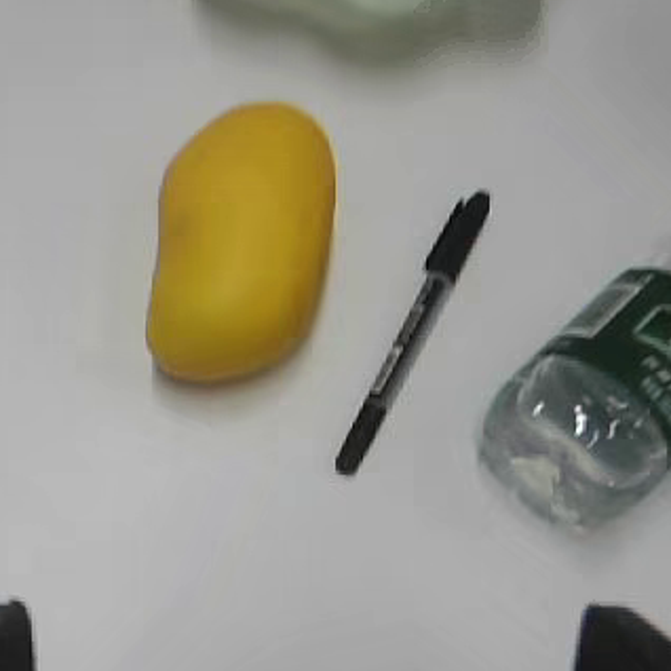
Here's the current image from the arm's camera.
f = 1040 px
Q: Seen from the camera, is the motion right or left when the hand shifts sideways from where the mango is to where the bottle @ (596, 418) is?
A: right
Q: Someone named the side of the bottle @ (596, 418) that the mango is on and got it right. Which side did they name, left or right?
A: left
